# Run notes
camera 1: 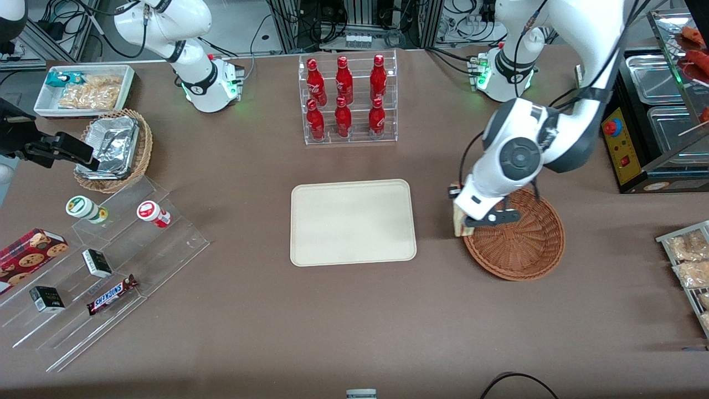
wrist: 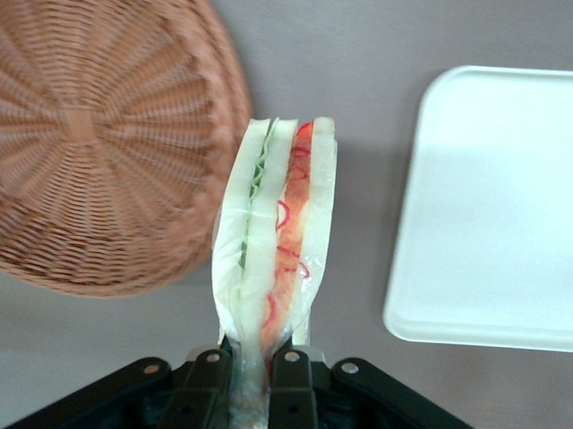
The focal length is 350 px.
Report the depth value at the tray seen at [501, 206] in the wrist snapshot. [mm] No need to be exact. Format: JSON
{"estimate_mm": 317}
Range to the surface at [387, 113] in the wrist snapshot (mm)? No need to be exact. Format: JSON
{"estimate_mm": 293}
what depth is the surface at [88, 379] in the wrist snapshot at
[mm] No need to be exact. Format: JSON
{"estimate_mm": 418}
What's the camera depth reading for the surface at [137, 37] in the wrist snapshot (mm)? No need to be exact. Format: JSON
{"estimate_mm": 268}
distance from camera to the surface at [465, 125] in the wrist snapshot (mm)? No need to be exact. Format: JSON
{"estimate_mm": 292}
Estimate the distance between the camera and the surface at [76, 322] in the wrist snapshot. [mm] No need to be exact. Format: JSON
{"estimate_mm": 388}
